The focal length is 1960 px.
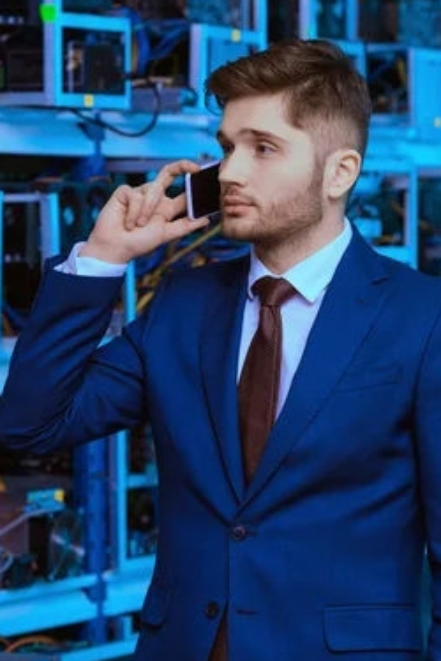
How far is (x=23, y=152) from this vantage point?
4.24 m

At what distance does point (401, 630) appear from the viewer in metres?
2.46

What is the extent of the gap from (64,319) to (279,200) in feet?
1.08

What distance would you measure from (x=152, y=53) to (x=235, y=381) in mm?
2199

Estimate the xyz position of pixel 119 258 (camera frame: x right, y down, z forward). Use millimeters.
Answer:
(-136, -97, 2625)

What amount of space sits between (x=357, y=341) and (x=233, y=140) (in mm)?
304

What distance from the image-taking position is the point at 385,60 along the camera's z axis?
208 inches

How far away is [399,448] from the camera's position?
2459 mm

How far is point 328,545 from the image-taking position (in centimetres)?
244

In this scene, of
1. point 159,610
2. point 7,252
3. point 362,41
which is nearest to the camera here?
point 159,610

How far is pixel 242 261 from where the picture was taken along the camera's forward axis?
2.74m

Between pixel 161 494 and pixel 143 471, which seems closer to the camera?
pixel 161 494

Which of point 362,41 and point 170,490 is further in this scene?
point 362,41

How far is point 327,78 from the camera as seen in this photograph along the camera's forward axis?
2512mm

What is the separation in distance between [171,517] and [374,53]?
9.65 ft

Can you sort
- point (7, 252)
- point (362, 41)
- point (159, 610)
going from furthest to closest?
1. point (362, 41)
2. point (7, 252)
3. point (159, 610)

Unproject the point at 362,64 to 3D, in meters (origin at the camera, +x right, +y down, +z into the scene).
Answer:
(0.37, -0.69, 5.12)

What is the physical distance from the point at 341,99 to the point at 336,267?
0.71 ft

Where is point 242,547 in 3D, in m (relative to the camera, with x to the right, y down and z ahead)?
(0.03, 0.27, 2.45)

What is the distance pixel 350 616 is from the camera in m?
2.44

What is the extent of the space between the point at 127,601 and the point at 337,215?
2.11 m

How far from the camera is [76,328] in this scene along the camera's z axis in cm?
258

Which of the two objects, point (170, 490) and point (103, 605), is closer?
point (170, 490)
